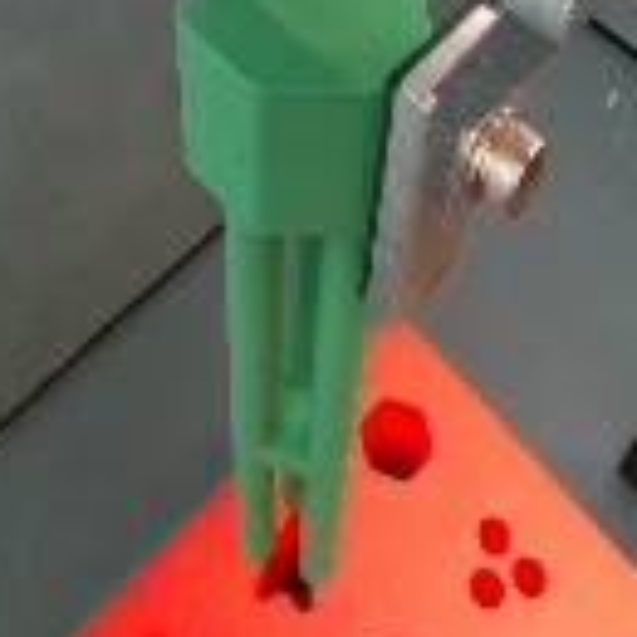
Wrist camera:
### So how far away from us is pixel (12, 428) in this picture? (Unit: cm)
42.6

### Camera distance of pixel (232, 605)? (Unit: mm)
335

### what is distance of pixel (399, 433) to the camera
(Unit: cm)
40.2

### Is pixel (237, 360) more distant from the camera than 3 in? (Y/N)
Y

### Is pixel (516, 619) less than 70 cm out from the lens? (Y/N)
Y

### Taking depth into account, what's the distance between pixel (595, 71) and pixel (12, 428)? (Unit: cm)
44.7

